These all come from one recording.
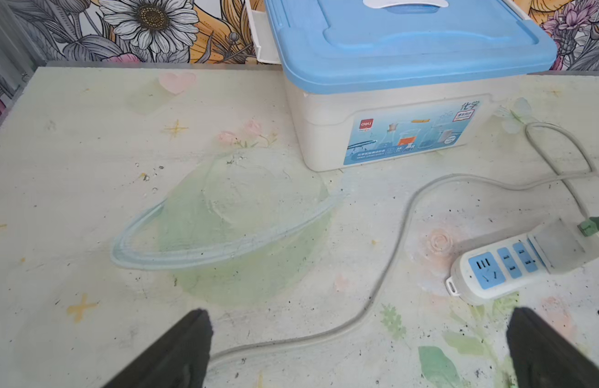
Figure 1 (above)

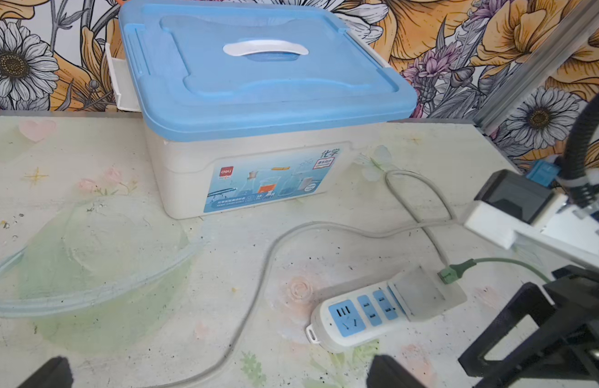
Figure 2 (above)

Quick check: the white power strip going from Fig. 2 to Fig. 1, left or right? right
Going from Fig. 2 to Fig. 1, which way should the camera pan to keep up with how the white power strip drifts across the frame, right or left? right
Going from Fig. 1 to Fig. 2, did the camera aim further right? yes
